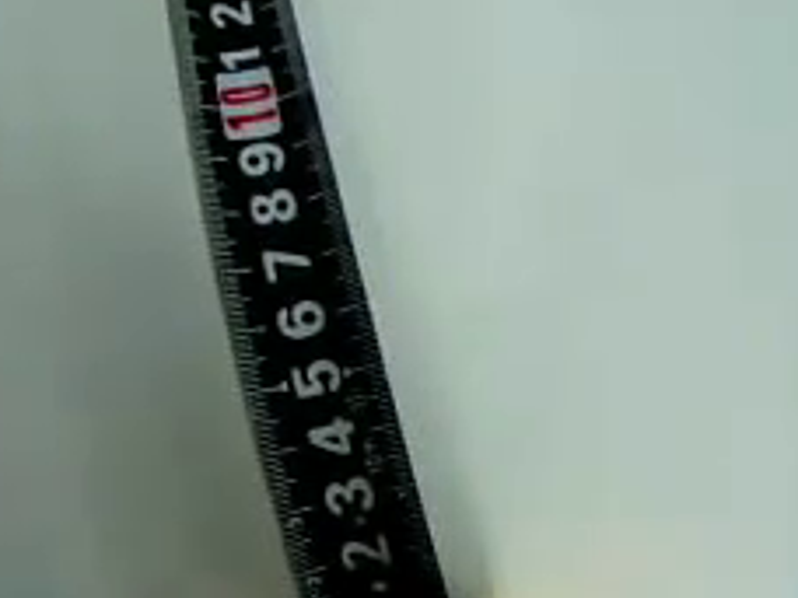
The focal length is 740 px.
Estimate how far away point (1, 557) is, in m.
0.130
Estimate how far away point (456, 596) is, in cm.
12.5
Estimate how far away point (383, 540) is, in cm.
11.2
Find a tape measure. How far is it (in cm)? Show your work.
Location: (299, 319)
Endpoints: (206, 210), (335, 177)
Size in the image = sqrt((335 - 206)^2 + (210 - 177)^2) = 133 px
Physical size: about 2.3 cm
Distance = focal length * physical size / size in the image = 740 * 2.3 / 133 = 12.8 cm
